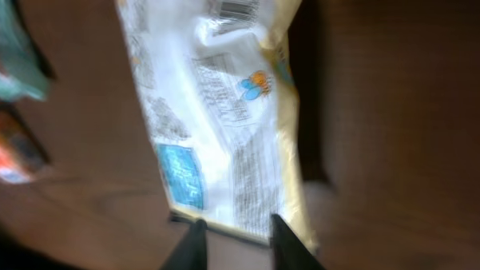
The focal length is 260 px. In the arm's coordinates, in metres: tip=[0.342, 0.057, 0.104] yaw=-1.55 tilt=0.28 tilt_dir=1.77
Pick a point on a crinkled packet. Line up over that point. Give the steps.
Crinkled packet: pixel (208, 50)
Spot straight below the gripper: (266, 142)
Gap right in the picture ≈ -0.036 m
Gap up in the picture ≈ 0.053 m
Picture right, in the arm's axes = (cos(yaw), sin(yaw)) = (cos(-1.55), sin(-1.55)) = (0.021, -1.000)
Picture up, in the arm's axes = (-sin(yaw), cos(yaw)) = (1.000, 0.021)
Move = gap right * picture right + gap up * picture up = -0.036 * (0.021, -1.000) + 0.053 * (1.000, 0.021) = (0.052, 0.037) m
Target = tip + move = (0.342, 0.057) + (0.052, 0.037) = (0.394, 0.094) m
Length of the move = sqrt(0.052^2 + 0.037^2) = 0.064 m
Already lined up (within 0.02 m)? 0.064 >= 0.02, so no
